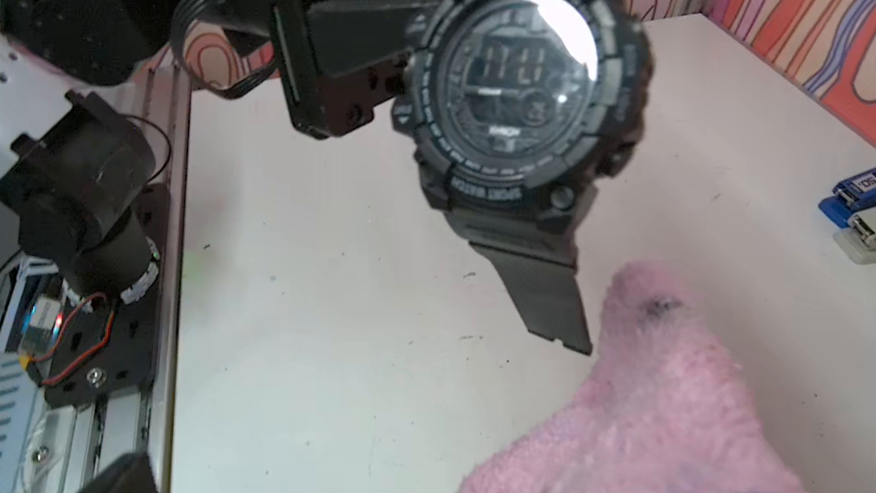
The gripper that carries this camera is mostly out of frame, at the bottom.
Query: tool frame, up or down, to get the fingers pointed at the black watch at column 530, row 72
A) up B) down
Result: A) up
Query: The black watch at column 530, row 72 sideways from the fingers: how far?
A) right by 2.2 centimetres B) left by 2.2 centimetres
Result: A) right by 2.2 centimetres
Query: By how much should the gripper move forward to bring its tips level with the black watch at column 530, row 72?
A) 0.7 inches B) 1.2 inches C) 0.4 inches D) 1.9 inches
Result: D) 1.9 inches
